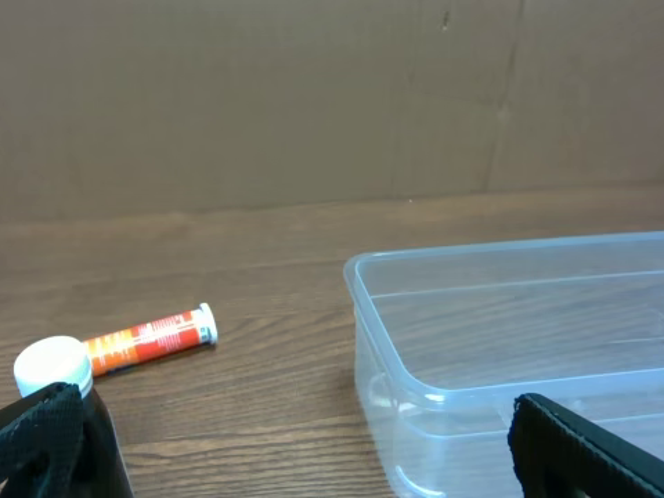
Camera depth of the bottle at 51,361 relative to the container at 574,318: closer.
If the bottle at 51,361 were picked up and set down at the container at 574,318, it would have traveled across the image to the right.
